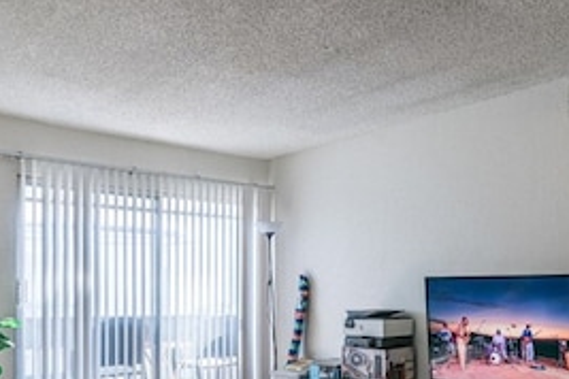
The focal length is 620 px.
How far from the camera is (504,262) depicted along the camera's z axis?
402 cm

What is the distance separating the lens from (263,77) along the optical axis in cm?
396

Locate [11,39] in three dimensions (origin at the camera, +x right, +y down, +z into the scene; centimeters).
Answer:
(-139, -75, 350)

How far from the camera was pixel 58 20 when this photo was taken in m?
3.24

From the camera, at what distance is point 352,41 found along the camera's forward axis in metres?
3.38

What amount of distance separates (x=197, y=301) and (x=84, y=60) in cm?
260

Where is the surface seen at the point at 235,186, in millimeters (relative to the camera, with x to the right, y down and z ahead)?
(-447, -1, 6064)

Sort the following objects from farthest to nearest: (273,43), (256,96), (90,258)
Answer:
(90,258), (256,96), (273,43)

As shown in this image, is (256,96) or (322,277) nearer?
(256,96)

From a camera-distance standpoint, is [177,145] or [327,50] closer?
[327,50]

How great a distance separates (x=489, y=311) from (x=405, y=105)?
1.62 meters

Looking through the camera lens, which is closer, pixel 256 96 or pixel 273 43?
pixel 273 43

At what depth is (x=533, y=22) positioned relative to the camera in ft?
10.2

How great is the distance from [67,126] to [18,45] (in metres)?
1.74

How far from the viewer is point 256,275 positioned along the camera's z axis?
606 centimetres

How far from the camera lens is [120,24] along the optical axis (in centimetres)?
325

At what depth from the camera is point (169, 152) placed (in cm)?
578

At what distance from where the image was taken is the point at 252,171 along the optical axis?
6.26m

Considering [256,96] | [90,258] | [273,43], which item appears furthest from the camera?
[90,258]

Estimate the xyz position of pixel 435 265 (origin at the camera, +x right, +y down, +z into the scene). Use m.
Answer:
(1.12, 0.57, 4.48)

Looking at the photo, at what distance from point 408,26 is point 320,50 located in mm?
526

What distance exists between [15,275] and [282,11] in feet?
10.3

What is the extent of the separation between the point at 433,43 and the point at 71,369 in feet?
12.1
